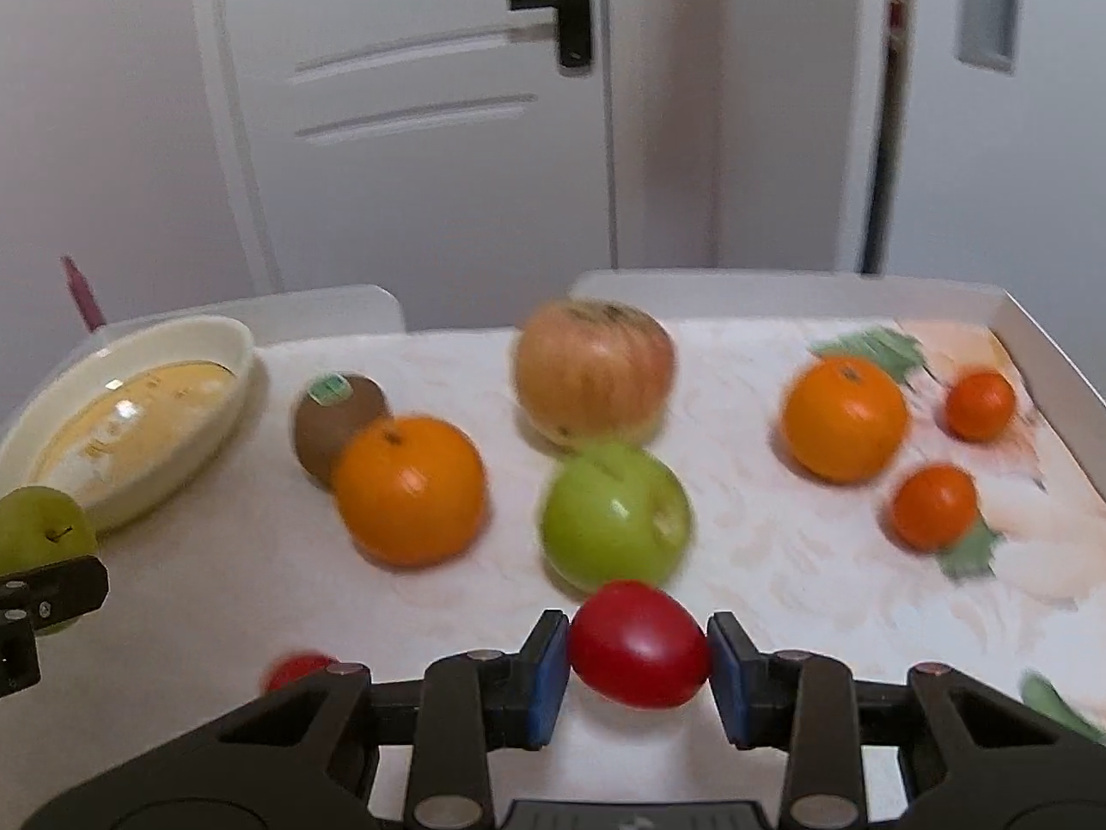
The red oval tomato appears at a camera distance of 12.9 cm.
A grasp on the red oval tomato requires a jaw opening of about 3.2 cm.
